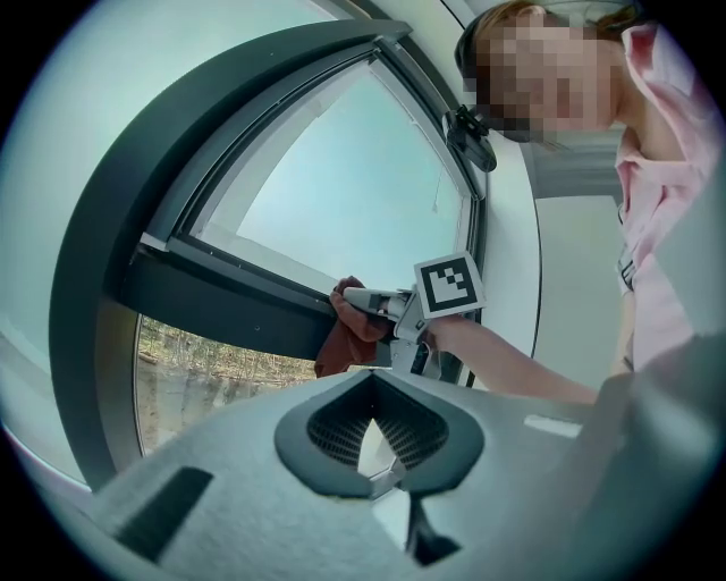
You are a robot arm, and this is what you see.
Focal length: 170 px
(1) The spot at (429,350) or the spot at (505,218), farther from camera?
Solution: the spot at (505,218)
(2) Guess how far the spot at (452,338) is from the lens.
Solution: about 0.188 meters
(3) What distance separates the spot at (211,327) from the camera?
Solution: about 0.161 meters
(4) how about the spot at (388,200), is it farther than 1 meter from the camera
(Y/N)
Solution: N
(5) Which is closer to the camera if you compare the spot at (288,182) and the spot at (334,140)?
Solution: the spot at (288,182)
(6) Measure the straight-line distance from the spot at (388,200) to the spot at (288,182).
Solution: about 0.265 meters
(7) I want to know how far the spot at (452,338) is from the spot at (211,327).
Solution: about 0.289 meters
